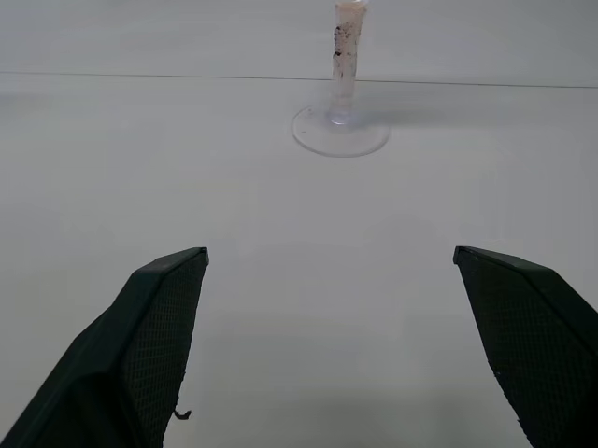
Q: How far are pixel <397, 121> and pixel <562, 289> from each other, in mm? A rough figure will do.
A: 223 mm
Q: Depth-wise, which is further back, pixel <522, 270> or pixel <397, 121>?
A: Pixel <397, 121>
Q: Based on this photo, what's the distance between pixel <570, 317> and pixel <163, 329>, in mm? A rough figure will do.
A: 74 mm
Q: Depth of pixel <562, 289> from the viewer, in mm? A rough figure will do.
A: 70 mm
Q: What's the camera's distance to pixel <570, 317>, in mm? A rough figure will do.
A: 63 mm
Q: how far away is pixel <569, 419> from the camera in this shot
(in mm) A rough figure will do.
A: 61 mm
Q: Pixel <161, 288> — depth, in mm? A rough figure will do.
A: 72 mm
